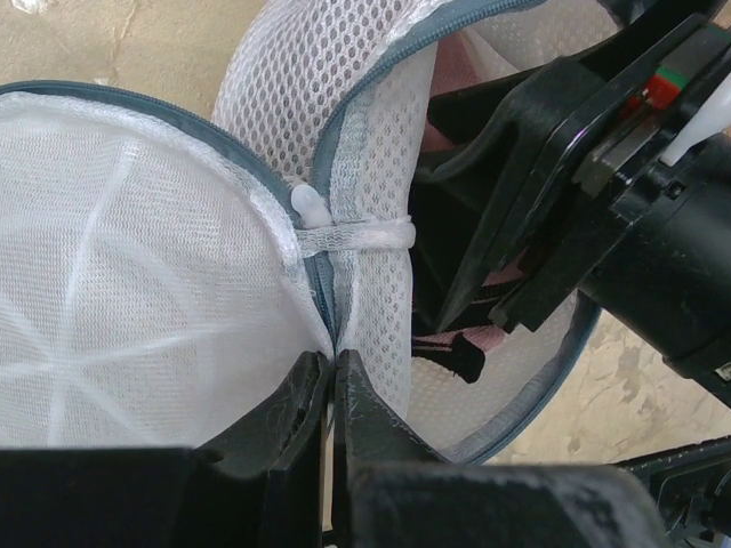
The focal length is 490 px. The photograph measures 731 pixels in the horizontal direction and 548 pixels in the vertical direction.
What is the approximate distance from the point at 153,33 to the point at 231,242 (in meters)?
0.110

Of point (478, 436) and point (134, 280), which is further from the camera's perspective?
point (478, 436)

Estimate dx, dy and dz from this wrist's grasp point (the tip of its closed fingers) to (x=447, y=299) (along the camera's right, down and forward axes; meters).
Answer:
(0.036, -0.017, 0.011)

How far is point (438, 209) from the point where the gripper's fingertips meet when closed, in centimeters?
5.6

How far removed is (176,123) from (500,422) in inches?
6.25

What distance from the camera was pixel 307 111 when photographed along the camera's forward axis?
140 mm

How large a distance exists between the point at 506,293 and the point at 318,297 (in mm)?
63

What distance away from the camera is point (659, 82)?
0.350ft

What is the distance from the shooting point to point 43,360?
0.490 ft

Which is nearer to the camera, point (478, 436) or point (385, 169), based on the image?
point (385, 169)

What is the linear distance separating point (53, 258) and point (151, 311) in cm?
3.3

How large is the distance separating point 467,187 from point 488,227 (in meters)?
0.015

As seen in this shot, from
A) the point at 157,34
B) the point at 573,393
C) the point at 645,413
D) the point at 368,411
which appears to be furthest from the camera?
the point at 645,413

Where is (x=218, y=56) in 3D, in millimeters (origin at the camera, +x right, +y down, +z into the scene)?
(-61, -89, 201)

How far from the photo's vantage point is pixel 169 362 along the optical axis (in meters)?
0.145

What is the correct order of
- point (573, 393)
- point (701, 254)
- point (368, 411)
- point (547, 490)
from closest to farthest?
point (547, 490) < point (368, 411) < point (701, 254) < point (573, 393)

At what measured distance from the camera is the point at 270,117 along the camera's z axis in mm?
148

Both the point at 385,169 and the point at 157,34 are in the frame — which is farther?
the point at 157,34

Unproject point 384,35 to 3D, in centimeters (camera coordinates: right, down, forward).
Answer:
(0.5, -6.2, 12.9)

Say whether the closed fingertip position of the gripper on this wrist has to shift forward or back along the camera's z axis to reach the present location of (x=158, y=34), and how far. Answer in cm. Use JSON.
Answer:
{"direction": "forward", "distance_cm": 4.2}

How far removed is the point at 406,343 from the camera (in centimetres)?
14.8

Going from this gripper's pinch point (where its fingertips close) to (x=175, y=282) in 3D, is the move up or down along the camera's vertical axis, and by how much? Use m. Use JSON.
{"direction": "up", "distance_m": 0.023}

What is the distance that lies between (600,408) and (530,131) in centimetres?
32.4

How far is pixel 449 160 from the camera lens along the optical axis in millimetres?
140

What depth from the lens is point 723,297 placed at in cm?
12.0

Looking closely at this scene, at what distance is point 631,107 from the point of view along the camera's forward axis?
11.0cm

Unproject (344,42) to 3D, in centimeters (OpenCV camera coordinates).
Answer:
(-0.6, -6.3, 13.5)
